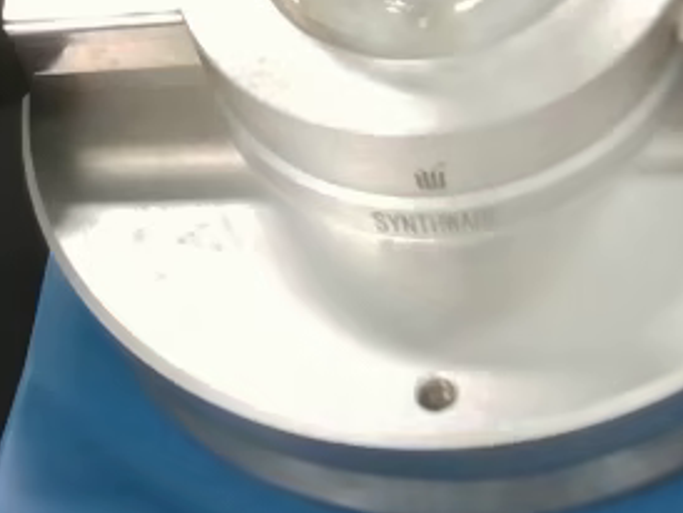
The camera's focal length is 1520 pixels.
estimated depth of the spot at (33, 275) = 13.7 inches
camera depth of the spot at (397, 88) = 8.9 inches
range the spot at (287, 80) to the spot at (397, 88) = 0.7 inches
